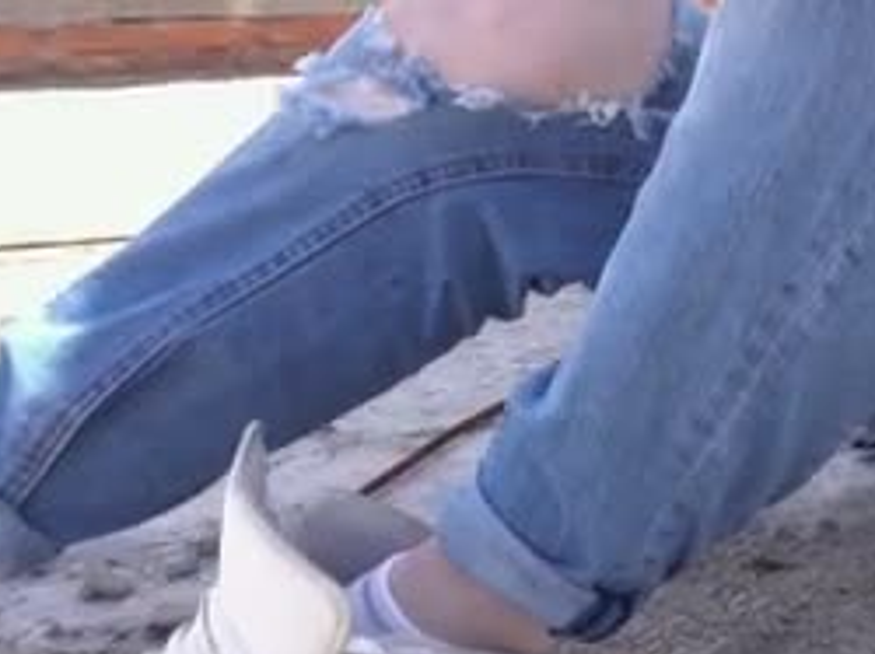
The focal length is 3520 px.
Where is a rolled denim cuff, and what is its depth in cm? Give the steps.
Pixel: (523, 571)
Endpoints: (442, 512), (614, 631)
Size in the image = √((614 − 442)² + (631 − 512)²) = 209 px
Physical size ≈ 11.2 cm
Depth = focal length × physical size ÷ size in the image = 3520 × 11.2 ÷ 209 = 188.6 cm
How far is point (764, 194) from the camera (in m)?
1.79
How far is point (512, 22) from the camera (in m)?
2.18
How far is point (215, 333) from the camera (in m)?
2.19
